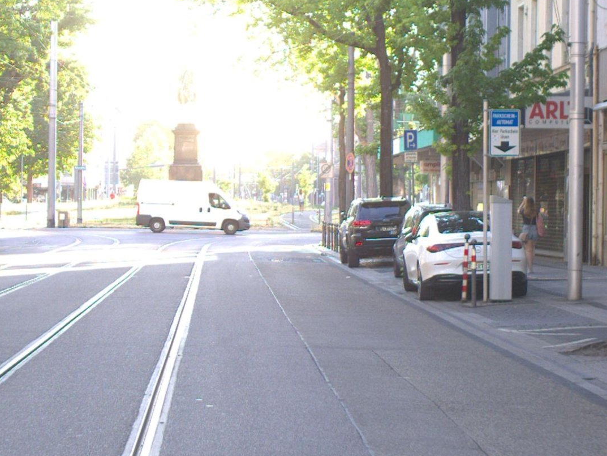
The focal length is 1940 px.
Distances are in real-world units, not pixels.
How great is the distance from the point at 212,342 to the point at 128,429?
26.9 feet

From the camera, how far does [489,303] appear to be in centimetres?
3068

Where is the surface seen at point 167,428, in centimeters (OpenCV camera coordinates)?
(-93, 136, 1323)

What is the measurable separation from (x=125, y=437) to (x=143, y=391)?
3090 mm

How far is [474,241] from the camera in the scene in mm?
32407

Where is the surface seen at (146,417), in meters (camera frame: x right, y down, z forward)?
(-1.11, 1.34, 13.72)

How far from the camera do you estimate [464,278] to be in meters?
32.5

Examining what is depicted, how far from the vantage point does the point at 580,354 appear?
20.9 metres

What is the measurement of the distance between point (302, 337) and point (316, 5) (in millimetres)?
33628

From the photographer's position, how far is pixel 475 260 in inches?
1273

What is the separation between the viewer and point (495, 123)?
38321mm

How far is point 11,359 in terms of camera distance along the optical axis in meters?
18.5

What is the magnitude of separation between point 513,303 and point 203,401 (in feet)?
54.5

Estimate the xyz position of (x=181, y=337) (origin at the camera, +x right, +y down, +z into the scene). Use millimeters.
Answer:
(-1367, 1218, 21624)

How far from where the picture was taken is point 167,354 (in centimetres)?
1948

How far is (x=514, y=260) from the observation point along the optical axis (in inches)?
1221

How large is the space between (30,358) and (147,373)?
1788mm
